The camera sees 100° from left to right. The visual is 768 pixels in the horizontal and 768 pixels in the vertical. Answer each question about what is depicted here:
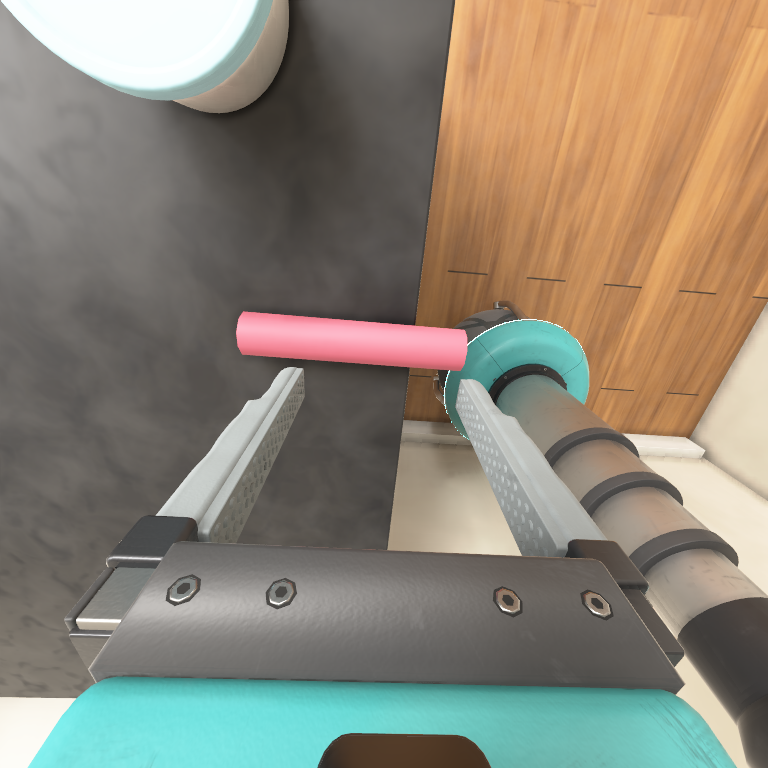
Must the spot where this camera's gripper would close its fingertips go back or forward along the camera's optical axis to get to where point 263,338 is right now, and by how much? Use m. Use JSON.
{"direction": "forward", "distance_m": 0.023}

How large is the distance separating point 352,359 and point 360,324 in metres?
0.022

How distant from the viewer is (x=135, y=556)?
62 millimetres

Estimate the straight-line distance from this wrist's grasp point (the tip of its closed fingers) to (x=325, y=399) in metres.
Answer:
0.083

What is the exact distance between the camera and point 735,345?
3.746 ft

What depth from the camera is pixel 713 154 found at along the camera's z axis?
90.1 centimetres

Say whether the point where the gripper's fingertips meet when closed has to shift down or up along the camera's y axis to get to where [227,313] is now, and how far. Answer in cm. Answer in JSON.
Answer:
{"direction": "up", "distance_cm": 4.9}

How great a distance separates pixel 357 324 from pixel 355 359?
0.86 inches

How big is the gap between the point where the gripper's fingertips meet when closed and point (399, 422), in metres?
0.086

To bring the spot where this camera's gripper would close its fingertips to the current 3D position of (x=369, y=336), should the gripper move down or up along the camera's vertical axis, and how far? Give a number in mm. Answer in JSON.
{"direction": "up", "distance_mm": 31}

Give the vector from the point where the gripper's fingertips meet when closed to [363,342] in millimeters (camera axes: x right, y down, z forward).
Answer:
(-11, -27, 25)

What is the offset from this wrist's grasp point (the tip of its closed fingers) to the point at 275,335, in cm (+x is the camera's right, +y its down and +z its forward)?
(-6.4, -3.1, 2.3)

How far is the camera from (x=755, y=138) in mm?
887

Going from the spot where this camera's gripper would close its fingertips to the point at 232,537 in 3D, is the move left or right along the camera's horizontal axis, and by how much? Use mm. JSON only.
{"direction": "left", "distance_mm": 40}

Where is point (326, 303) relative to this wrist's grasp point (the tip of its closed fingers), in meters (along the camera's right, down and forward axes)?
(-0.037, -0.055, 0.041)

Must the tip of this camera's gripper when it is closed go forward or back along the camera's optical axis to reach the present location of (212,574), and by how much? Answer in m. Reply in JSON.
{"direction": "back", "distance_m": 0.116}

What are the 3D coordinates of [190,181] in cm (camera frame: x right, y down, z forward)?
(-10.9, -11.5, 18.0)

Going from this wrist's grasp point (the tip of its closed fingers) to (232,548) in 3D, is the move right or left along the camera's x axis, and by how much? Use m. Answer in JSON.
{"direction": "left", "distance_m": 0.026}

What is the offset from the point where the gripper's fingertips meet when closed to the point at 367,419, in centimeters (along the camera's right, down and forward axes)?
(-1.2, 2.5, 7.9)

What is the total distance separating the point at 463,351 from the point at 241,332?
0.135m
